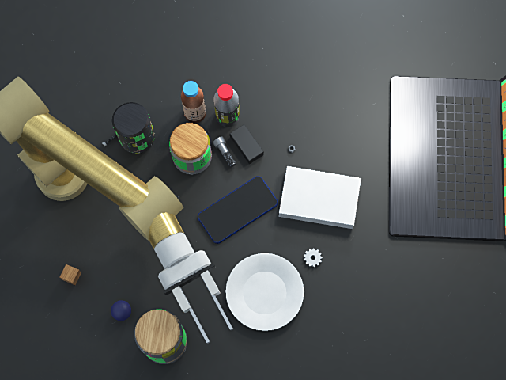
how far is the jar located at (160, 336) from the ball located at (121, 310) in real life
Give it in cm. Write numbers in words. Sixteen centimetres.
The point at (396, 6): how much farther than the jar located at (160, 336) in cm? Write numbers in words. Thirty-four centimetres.
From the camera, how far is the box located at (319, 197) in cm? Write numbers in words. One hundred ninety centimetres.
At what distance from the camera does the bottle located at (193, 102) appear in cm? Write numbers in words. One hundred eighty-eight centimetres.
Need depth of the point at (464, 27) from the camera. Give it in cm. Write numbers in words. Two hundred four centimetres.
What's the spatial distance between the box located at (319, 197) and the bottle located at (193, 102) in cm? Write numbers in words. Thirty-two centimetres.
